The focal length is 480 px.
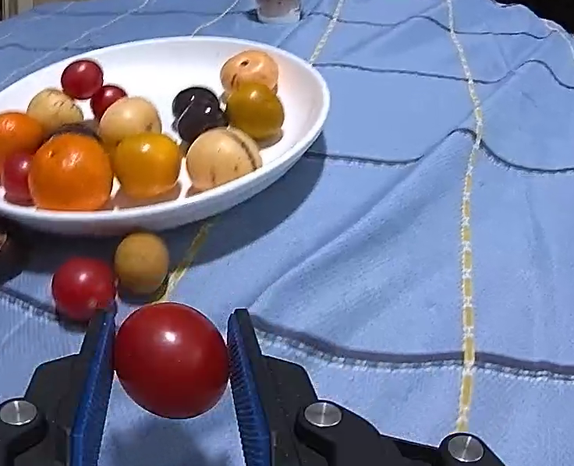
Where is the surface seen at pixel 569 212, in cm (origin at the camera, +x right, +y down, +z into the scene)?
(17.8, -0.9, 26.2)

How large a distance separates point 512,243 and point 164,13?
0.568 meters

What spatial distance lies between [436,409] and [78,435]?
0.473 feet

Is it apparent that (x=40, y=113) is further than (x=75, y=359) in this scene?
Yes

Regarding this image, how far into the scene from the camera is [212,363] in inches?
4.52

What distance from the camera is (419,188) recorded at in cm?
25.6

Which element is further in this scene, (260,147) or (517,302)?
(260,147)

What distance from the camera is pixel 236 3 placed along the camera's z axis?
62.5 centimetres

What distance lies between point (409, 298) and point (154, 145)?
151mm

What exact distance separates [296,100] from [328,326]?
0.186m

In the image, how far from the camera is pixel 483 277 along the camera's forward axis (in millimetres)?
227

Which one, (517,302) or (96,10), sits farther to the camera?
(96,10)

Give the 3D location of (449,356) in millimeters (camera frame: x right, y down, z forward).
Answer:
(71, 52, 193)

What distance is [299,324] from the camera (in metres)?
0.192

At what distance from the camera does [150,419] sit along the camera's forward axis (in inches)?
6.40

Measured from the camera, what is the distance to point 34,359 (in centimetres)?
18.4

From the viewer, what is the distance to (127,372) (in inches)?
4.39

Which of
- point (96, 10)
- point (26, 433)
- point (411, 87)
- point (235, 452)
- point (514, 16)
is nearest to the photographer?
point (26, 433)

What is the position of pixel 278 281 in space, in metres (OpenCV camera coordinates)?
(-0.004, 0.022, 0.216)

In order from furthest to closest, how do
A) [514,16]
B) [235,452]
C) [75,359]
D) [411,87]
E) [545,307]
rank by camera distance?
1. [514,16]
2. [411,87]
3. [545,307]
4. [235,452]
5. [75,359]

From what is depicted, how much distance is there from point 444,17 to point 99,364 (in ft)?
2.004

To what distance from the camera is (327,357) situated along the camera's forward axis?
0.625 feet
